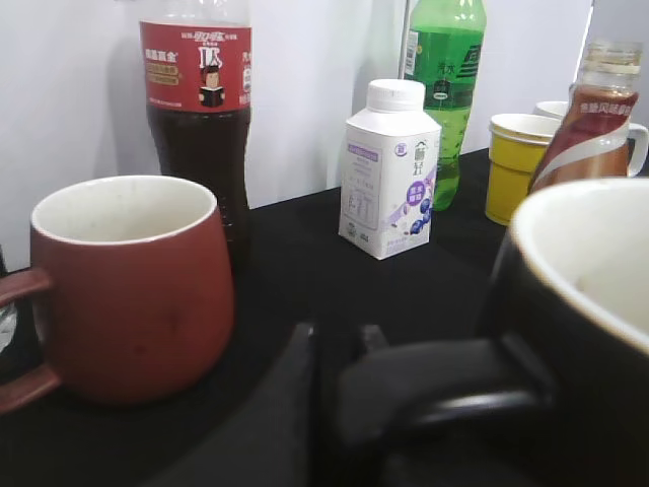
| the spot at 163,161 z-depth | 0.30m |
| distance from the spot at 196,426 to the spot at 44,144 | 0.20m |
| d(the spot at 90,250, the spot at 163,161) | 0.12m |
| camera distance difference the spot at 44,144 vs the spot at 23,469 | 0.12m |
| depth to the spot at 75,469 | 0.19m |
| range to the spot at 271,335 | 0.27m |
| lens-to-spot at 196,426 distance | 0.21m |
